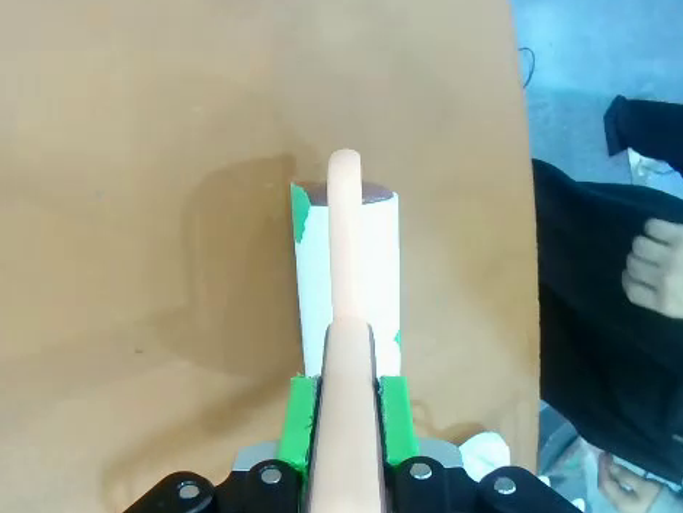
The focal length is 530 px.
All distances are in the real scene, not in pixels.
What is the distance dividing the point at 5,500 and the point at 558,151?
1799 mm

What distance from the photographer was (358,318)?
157 millimetres

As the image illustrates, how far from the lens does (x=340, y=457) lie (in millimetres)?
108

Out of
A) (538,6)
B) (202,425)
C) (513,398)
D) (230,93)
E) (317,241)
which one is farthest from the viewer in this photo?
(538,6)

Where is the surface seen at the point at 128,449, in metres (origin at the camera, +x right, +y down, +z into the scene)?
(-0.105, 0.095, 0.234)

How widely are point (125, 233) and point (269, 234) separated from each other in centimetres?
6.7

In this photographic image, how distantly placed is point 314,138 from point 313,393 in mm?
143

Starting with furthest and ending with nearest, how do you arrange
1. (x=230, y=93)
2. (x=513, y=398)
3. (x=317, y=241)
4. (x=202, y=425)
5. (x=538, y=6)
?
(x=538, y=6) → (x=513, y=398) → (x=202, y=425) → (x=230, y=93) → (x=317, y=241)

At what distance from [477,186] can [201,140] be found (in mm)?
166

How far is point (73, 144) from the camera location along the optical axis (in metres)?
0.189

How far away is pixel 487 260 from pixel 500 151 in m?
0.069

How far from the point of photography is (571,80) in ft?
5.364

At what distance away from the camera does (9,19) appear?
16.0cm

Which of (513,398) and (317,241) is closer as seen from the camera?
(317,241)

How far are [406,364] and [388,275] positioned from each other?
0.442ft

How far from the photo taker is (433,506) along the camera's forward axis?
0.090 metres

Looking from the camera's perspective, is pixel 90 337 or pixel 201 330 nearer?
pixel 90 337

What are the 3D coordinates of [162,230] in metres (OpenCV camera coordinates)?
(-0.077, -0.011, 0.218)

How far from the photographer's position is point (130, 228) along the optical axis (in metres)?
0.210

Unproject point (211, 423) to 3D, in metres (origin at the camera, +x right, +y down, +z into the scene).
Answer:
(-0.067, 0.085, 0.255)

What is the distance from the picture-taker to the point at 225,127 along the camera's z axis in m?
0.220

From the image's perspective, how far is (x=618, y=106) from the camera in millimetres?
1765
